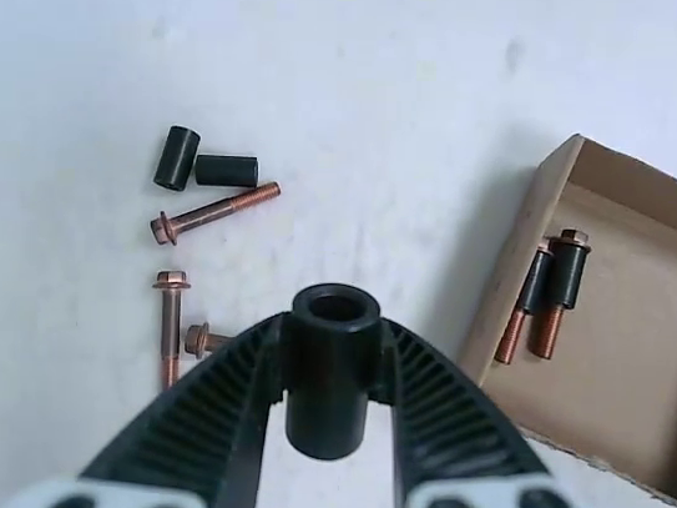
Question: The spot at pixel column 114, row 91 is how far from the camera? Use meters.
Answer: 0.333 m

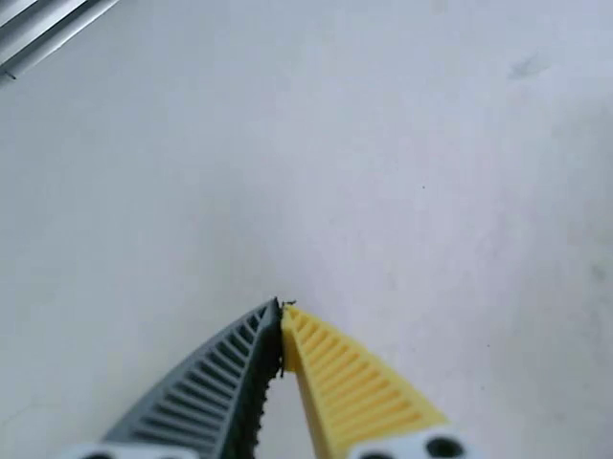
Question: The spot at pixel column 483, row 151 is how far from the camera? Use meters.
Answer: 0.227 m

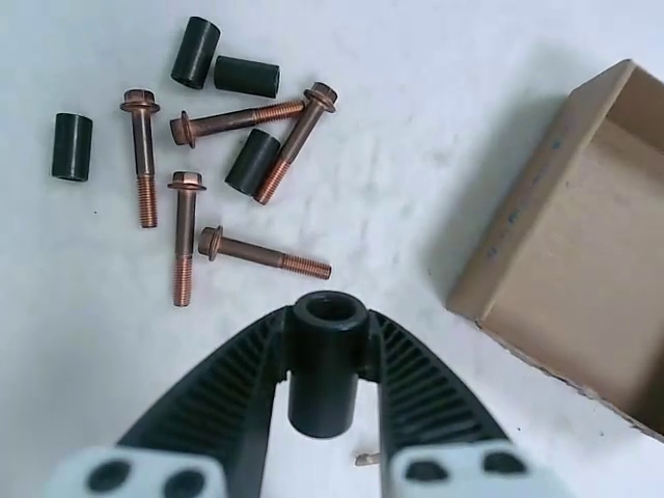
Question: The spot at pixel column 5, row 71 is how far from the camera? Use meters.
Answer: 0.258 m

